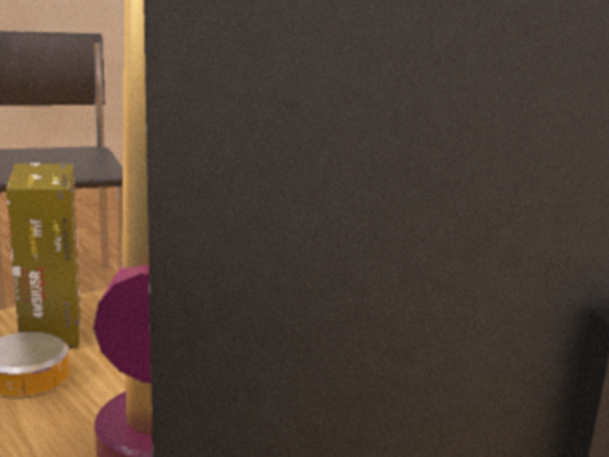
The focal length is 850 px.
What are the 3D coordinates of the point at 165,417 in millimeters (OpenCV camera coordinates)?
(-67, 92, 419)

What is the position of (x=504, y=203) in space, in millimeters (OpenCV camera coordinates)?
(98, -12, 413)

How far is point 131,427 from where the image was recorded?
76.0cm

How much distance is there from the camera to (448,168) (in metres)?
0.402

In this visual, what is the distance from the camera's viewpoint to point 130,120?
2.196ft

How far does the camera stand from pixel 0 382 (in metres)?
0.856

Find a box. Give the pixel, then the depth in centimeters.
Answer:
(45, 250), 92.3 centimeters

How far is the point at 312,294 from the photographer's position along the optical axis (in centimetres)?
41.1

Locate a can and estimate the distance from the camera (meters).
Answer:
(23, 365), 0.858 meters

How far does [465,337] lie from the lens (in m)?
0.435

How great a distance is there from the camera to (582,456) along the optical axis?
1.479 ft

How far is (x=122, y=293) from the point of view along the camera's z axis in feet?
2.249
